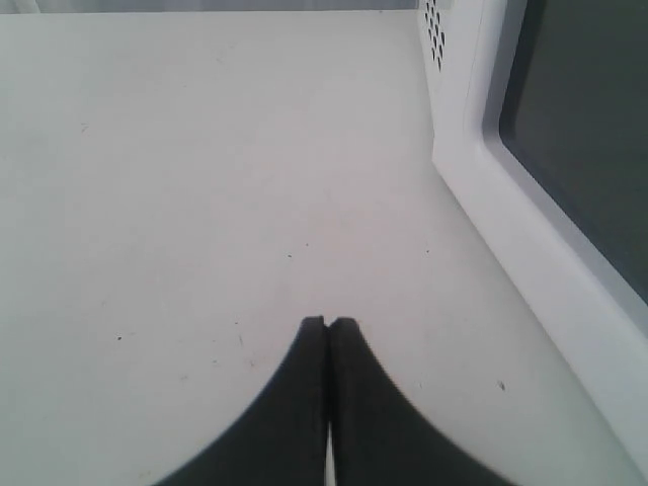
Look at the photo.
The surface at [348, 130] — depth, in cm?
44
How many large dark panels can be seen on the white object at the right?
Just one.
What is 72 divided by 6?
It's 12.
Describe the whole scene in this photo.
A pale, mostly bare surface with a few small dark specks and marks fills most of the view. On the right stands a white object with a large dark panel and some small dark holes near its top. The dark, pointed tips of a gripper reach in from the bottom edge.
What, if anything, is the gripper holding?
The gripper isn't holding anything.
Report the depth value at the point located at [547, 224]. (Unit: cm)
25
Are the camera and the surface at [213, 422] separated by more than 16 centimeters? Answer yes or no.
Yes.
